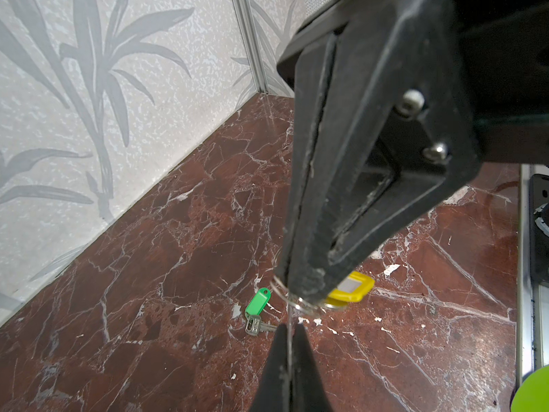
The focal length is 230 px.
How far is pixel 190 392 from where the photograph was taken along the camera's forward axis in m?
0.311

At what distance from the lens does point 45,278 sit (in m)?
0.499

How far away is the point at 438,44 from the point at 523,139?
0.042 meters

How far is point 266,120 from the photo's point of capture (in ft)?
2.215

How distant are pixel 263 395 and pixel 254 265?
342 mm

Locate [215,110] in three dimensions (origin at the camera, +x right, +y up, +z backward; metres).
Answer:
(-0.179, 0.276, -0.732)

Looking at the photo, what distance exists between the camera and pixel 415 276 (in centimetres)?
32.5

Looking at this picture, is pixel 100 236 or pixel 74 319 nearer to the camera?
pixel 74 319

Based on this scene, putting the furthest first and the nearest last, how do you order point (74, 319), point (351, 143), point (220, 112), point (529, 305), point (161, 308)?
point (220, 112)
point (74, 319)
point (161, 308)
point (529, 305)
point (351, 143)

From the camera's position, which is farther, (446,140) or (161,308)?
(161,308)

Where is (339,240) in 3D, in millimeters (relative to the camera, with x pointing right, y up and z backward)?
(23, -11, -81)

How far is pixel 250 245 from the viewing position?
426 millimetres

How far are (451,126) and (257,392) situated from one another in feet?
0.303

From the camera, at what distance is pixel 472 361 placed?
0.254m

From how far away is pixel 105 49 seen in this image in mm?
487

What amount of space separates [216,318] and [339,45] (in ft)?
1.223

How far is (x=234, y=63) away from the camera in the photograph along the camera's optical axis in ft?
2.438
